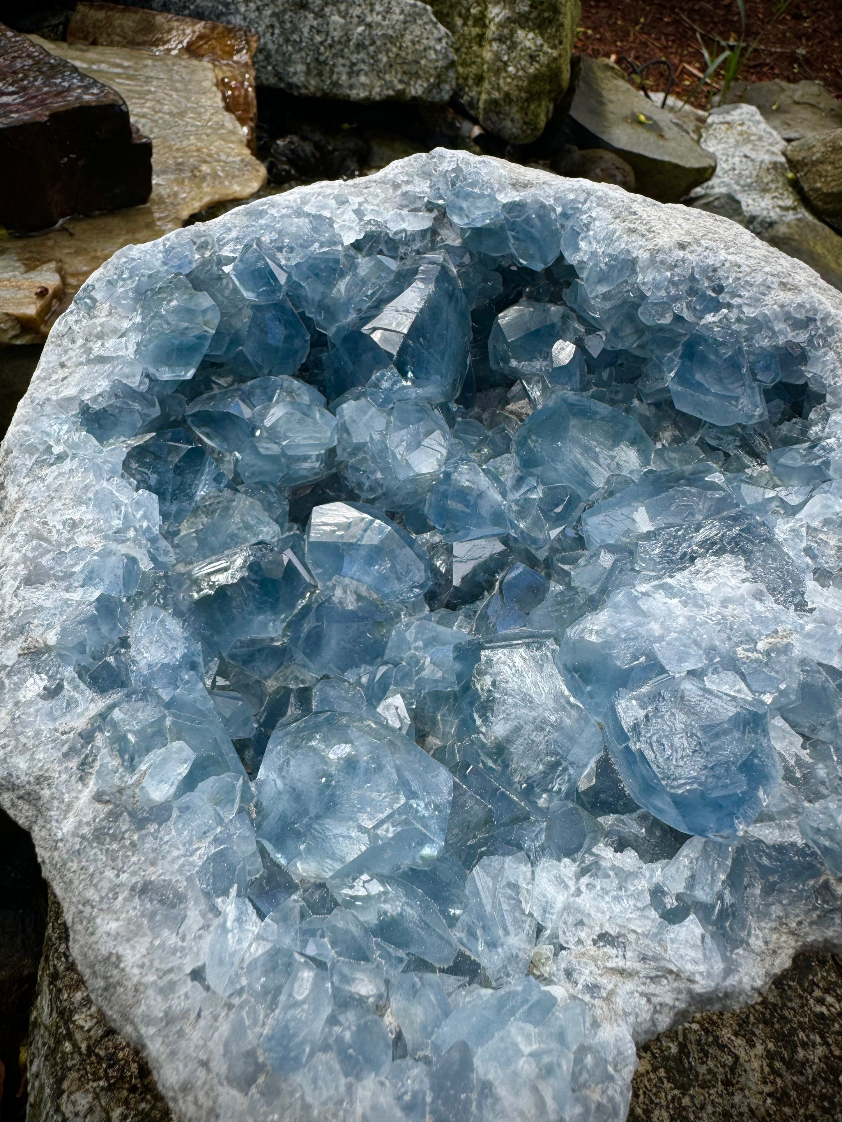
What's the depth of the weathered stone at (635, 133) in this frame? Report lengths in millimeters. Reply in plain English.
Answer: From where the picture was taken, the weathered stone at (635, 133) is about 740 millimeters away.
What's the depth of the pale blue crystal at (344, 791) in this frame? Report lengths in millimeters. Reply in plain English.
Answer: From where the picture was taken, the pale blue crystal at (344, 791) is about 290 millimeters away.
What's the depth of the spot at (638, 120) in this frame? Report lengths in millimeters. Reply in plain English.
Answer: From where the picture was taken, the spot at (638, 120) is about 754 millimeters away.
What's the depth of the spot at (133, 413) in this frame? Report lengths in millimeters. Reply in plain English.
Answer: From where the picture was taken, the spot at (133, 413) is about 325 millimeters away.
What's the depth of the spot at (51, 542) in this frame? Report lengths in millimeters. Reply in plain English.
Answer: From where the picture was taken, the spot at (51, 542) is about 304 millimeters away.
What's the depth of the spot at (719, 842) in this frame? Report lengths in millimeters. Reply in plain English.
Answer: From where the picture was taken, the spot at (719, 842) is about 290 millimeters away.
Determine the distance from the weathered stone at (635, 133) to the pale blue crystal at (344, 791). Report lengths in millimeters. Reply in plain English.
Answer: The Euclidean distance from the weathered stone at (635, 133) to the pale blue crystal at (344, 791) measures 572 millimeters.
